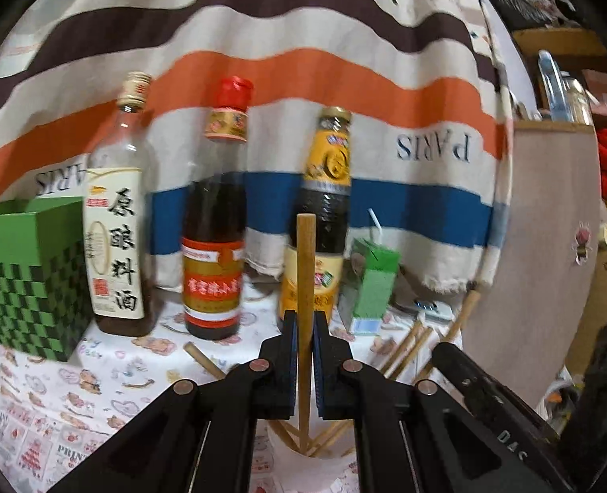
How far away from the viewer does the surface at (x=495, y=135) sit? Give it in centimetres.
About 26.3 centimetres.
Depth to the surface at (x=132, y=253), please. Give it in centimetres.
About 17.6 centimetres.
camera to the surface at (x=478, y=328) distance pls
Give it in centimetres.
About 30.6 centimetres.
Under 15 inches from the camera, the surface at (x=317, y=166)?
Yep.
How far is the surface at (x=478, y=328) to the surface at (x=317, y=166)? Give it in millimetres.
About 351 millimetres.
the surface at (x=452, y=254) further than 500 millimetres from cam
Nope.
